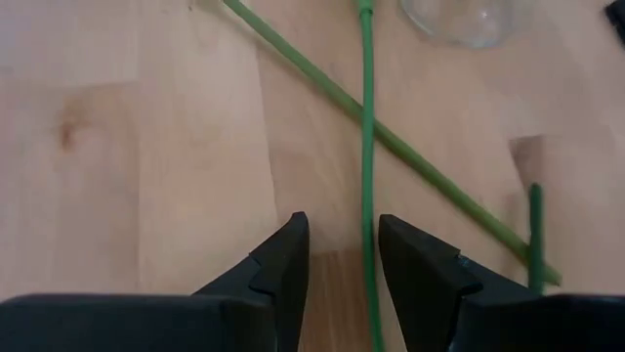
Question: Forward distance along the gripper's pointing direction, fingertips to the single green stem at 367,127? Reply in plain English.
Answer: Around 1.6 cm forward.

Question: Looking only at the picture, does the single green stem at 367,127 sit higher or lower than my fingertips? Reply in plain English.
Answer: The single green stem at 367,127 is higher in the picture.

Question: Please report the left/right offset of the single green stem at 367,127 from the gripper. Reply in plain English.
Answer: Around 0.9 cm to the right.

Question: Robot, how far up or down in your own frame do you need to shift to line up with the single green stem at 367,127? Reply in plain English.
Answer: About 3.4 cm up.

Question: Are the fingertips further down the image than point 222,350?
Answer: No.

